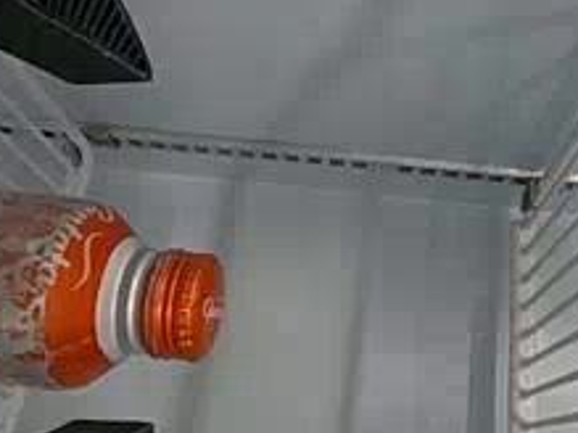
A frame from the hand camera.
Report the depth value at the point at (289, 88).
a. 57 cm
b. 30 cm
c. 110 cm
b
What's the camera depth reading for the point at (75, 167)?
a. 38 cm
b. 24 cm
a
Say how far the point at (325, 254) is from the point at (531, 331).
a. 7 cm
b. 14 cm
b
What's the camera's distance to the point at (531, 331)?
a. 49 cm
b. 83 cm
c. 17 cm
d. 29 cm
d
is the point at (325, 254) further away than 21 cm from cam
a. No
b. Yes
b
What's the distance to the point at (523, 149) from the camera position?
a. 46 cm
b. 68 cm
c. 31 cm
c
Work out how far the point at (40, 183) is from the camera's viewpoint.
a. 38 cm
b. 20 cm
a
